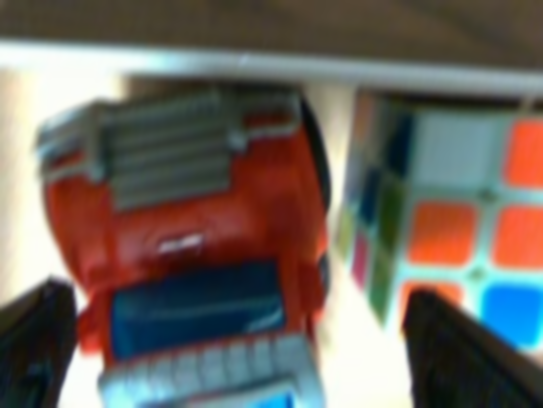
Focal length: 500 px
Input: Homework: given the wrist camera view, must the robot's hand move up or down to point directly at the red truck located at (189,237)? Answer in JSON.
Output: {"answer": "up"}
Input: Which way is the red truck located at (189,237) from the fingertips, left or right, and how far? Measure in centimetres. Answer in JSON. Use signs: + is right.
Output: {"right_cm": -0.9}
